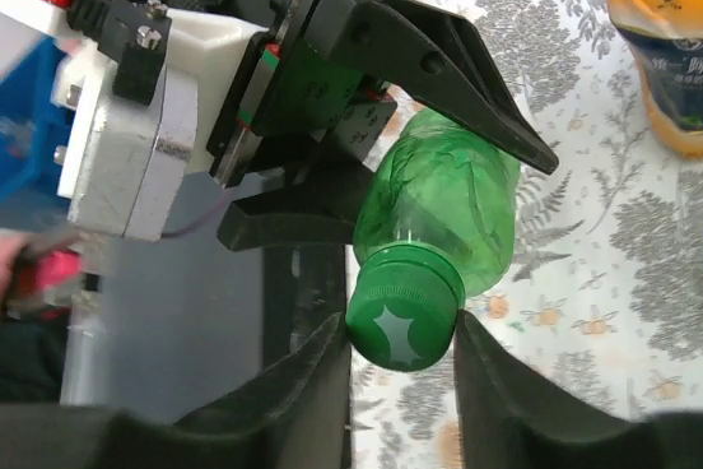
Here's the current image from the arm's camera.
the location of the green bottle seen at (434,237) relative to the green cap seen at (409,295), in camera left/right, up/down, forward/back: 0.3 inches right, 0.6 inches up and 1.3 inches forward
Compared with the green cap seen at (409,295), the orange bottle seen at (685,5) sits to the right in the photo.
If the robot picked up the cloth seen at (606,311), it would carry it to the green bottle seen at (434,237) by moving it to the left in the frame.
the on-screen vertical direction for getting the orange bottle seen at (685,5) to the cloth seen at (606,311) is down
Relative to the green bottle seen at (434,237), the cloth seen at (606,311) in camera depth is farther.
